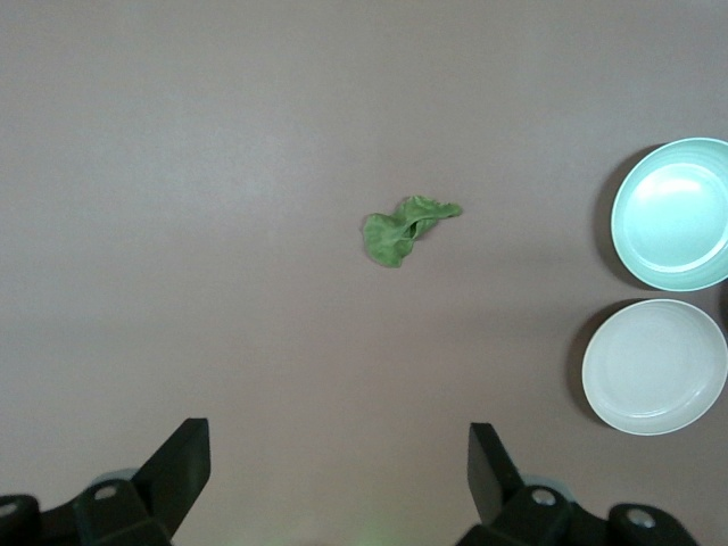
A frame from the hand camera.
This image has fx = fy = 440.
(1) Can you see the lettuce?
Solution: Yes.
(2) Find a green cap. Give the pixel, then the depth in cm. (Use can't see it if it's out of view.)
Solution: can't see it
